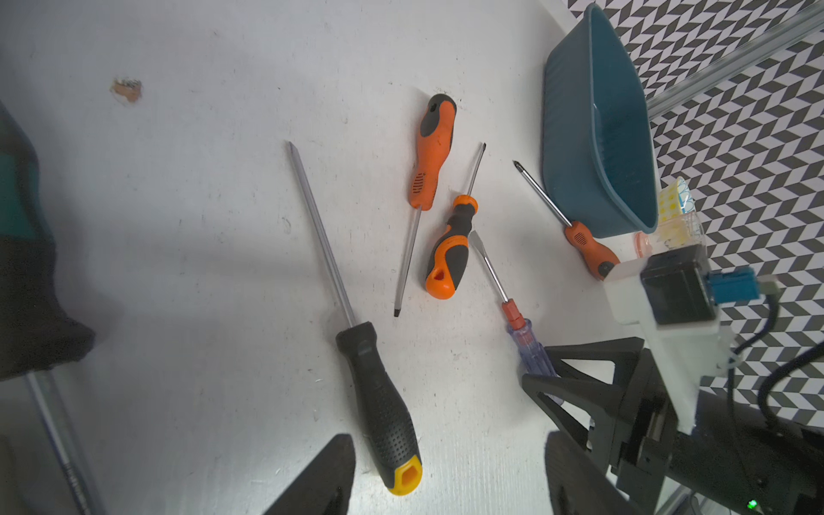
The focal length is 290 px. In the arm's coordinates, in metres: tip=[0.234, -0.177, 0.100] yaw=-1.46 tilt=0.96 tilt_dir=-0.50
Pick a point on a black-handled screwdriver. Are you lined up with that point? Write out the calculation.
Black-handled screwdriver: pixel (379, 401)
Going straight down, the gripper lands at: (337, 402)
Gap right in the picture ≈ 0.014 m
Gap up in the picture ≈ 0.001 m
Picture right, in the arm's axes = (cos(yaw), sin(yaw)) = (cos(-1.46), sin(-1.46)) = (0.111, -0.994)
Picture up, in the arm's axes = (-sin(yaw), cos(yaw)) = (0.994, 0.111)
Move = gap right * picture right + gap up * picture up = 0.014 * (0.111, -0.994) + 0.001 * (0.994, 0.111) = (0.003, -0.014) m
Target = tip + move = (0.234, -0.177) + (0.003, -0.014) = (0.237, -0.191) m
Distance to move = sqrt(0.003^2 + (-0.014)^2) = 0.014 m
Lined up (within 0.02 m)? 0.014 < 0.02, so yes
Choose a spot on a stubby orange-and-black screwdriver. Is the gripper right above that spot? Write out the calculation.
Stubby orange-and-black screwdriver: pixel (450, 249)
Going straight down, the gripper lands at: (337, 402)
Gap right in the picture ≈ 0.061 m
Gap up in the picture ≈ 0.087 m
Picture right, in the arm's axes = (cos(yaw), sin(yaw)) = (cos(-1.46), sin(-1.46)) = (0.111, -0.994)
Picture up, in the arm's axes = (-sin(yaw), cos(yaw)) = (0.994, 0.111)
Move = gap right * picture right + gap up * picture up = 0.061 * (0.111, -0.994) + 0.087 * (0.994, 0.111) = (0.093, -0.051) m
Target = tip + move = (0.234, -0.177) + (0.093, -0.051) = (0.327, -0.228) m
Distance to move = sqrt(0.093^2 + (-0.051)^2) = 0.106 m
Lined up (within 0.02 m)? 0.106 >= 0.02, so no
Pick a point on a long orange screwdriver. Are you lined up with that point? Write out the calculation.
Long orange screwdriver: pixel (430, 156)
Going straight down, the gripper lands at: (337, 402)
Gap right in the picture ≈ 0.046 m
Gap up in the picture ≈ 0.150 m
Picture right, in the arm's axes = (cos(yaw), sin(yaw)) = (cos(-1.46), sin(-1.46)) = (0.111, -0.994)
Picture up, in the arm's axes = (-sin(yaw), cos(yaw)) = (0.994, 0.111)
Move = gap right * picture right + gap up * picture up = 0.046 * (0.111, -0.994) + 0.150 * (0.994, 0.111) = (0.154, -0.029) m
Target = tip + move = (0.234, -0.177) + (0.154, -0.029) = (0.388, -0.206) m
Distance to move = sqrt(0.154^2 + (-0.029)^2) = 0.157 m
Lined up (within 0.02 m)? 0.157 >= 0.02, so no
